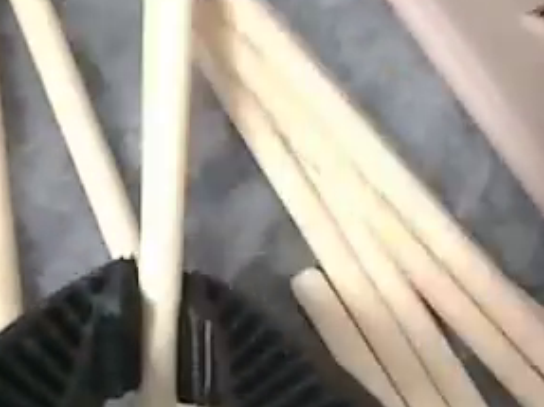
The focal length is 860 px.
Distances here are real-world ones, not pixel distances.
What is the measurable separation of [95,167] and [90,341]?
40 mm

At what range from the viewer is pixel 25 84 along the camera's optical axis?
0.143 meters

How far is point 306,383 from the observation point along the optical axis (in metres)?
0.110

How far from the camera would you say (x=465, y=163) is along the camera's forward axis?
15.9 centimetres

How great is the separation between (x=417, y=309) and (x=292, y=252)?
23mm

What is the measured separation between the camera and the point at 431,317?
15.4cm

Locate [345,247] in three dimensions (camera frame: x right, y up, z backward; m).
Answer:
(0.013, -0.007, -0.150)

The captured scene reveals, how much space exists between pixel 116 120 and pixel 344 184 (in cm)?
4.1

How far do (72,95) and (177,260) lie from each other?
35mm

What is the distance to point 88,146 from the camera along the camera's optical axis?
0.143 meters

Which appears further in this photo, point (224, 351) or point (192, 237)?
point (192, 237)

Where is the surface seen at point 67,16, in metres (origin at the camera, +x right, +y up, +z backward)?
(-0.036, 0.033, -0.146)

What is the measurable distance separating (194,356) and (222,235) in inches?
1.21

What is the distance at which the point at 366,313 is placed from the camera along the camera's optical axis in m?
0.151

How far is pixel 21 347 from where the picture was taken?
4.19 inches

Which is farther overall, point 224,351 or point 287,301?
point 287,301

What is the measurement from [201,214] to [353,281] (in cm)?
2.8

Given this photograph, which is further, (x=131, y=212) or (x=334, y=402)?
(x=131, y=212)

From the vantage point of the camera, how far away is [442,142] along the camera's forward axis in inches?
6.21

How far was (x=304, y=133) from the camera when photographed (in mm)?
150

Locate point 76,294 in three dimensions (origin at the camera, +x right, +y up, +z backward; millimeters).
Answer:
(-27, -13, -119)
